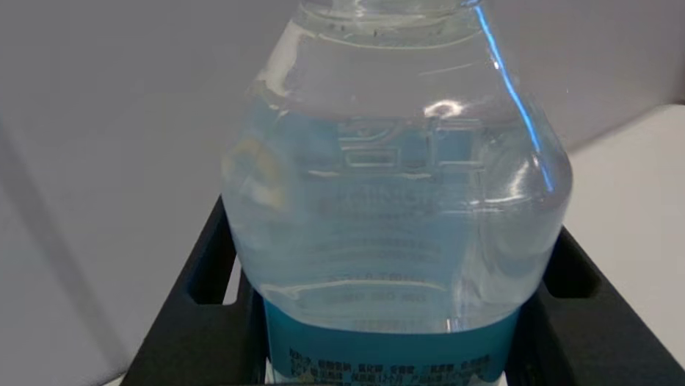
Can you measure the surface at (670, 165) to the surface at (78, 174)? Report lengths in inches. 25
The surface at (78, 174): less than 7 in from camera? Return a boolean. False
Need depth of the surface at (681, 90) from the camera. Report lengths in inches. 29
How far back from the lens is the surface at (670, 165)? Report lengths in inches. 23
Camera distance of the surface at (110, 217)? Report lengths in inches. 14
